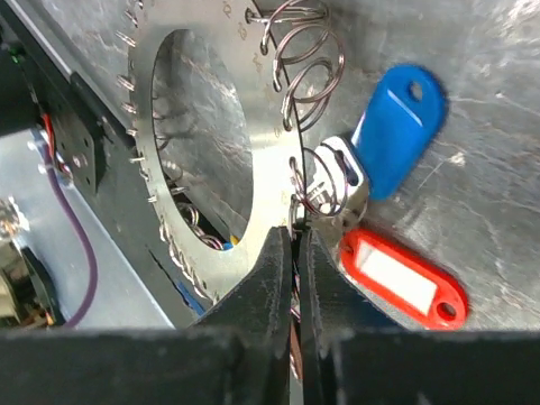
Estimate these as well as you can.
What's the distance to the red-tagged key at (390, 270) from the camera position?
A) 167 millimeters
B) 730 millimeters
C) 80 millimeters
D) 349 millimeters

A

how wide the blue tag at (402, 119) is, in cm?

2.1 centimeters

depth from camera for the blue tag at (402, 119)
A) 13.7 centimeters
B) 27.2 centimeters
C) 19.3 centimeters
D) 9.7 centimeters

A

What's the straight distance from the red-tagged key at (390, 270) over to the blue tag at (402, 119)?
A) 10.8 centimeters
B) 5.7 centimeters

B

